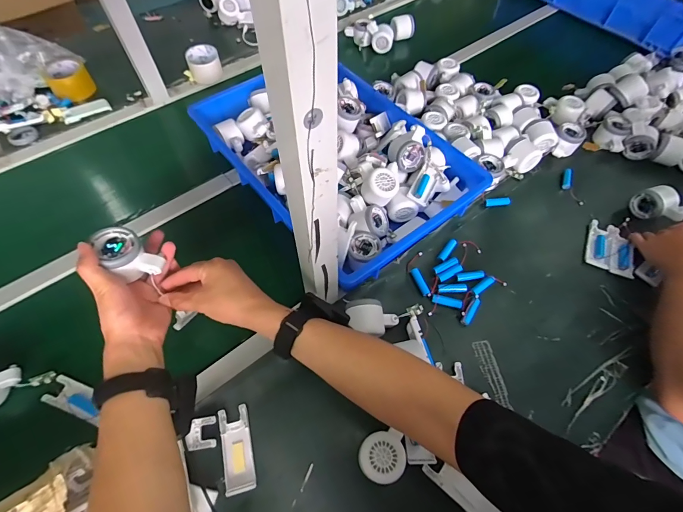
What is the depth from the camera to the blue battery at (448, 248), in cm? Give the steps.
Opposite edges: (455, 239), (440, 261)
Actual size parallel to the image plane ≈ 4.9 cm
Size in pixels = √((455 - 440)² + (261 - 239)²) = 27 px
Focal length ≈ 350 px
Depth = focal length · actual size / size in pixels = 350 · 4.9 / 27 = 63.5 cm
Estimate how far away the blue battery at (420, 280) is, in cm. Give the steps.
Opposite edges: (413, 268), (428, 297)
Actual size parallel to the image plane ≈ 5.6 cm
Size in pixels = √((428 - 413)² + (297 - 268)²) = 33 px
Depth = focal length · actual size / size in pixels = 350 · 5.6 / 33 = 59.4 cm
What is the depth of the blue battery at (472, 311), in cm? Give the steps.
Opposite edges: (478, 297), (464, 325)
Actual size parallel to the image plane ≈ 5.1 cm
Size in pixels = √((478 - 464)² + (325 - 297)²) = 31 px
Depth = focal length · actual size / size in pixels = 350 · 5.1 / 31 = 57.6 cm
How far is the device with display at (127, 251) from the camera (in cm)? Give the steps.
Opposite edges: (100, 229), (155, 275)
Actual size parallel to the image plane ≈ 9.0 cm
Size in pixels = √((155 - 100)² + (275 - 229)²) = 72 px
Depth = focal length · actual size / size in pixels = 350 · 9.0 / 72 = 43.8 cm
